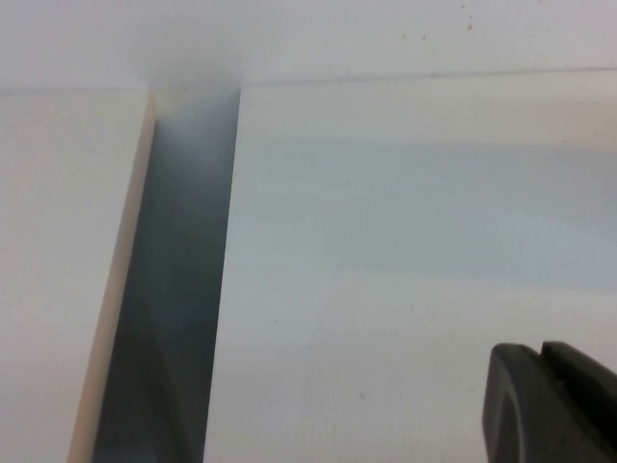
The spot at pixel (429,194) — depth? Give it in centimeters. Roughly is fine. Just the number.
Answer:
43
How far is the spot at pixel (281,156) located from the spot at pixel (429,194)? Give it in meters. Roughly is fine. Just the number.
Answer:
0.12
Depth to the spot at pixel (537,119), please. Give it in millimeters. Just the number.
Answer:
511
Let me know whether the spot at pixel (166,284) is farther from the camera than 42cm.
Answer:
Yep.
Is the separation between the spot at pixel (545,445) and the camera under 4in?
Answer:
Yep.
